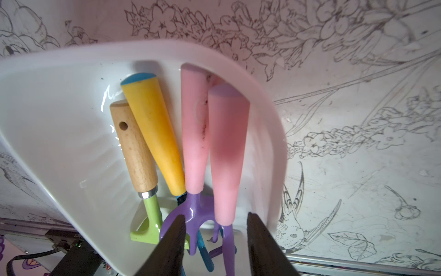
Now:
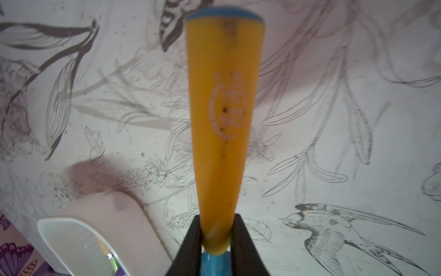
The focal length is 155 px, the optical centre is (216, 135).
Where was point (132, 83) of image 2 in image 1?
out of view
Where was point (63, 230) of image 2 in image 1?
[53, 131]
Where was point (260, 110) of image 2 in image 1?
out of view
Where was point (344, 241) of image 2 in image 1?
out of view
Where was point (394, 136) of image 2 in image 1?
out of view
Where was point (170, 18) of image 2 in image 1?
out of view
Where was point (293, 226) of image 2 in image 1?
out of view
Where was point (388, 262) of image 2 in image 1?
out of view
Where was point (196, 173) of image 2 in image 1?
moved
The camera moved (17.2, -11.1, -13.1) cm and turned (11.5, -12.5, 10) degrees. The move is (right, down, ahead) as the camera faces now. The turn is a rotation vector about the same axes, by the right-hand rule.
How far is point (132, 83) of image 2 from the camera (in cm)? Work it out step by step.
In image 1: out of view, so can't triangulate
Depth by eye ≈ 17.4 cm
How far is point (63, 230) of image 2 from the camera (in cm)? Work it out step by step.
In image 1: (53, 131)
Lens distortion: small, but non-square pixels can throw off triangulation
Depth by eye ≈ 26.5 cm
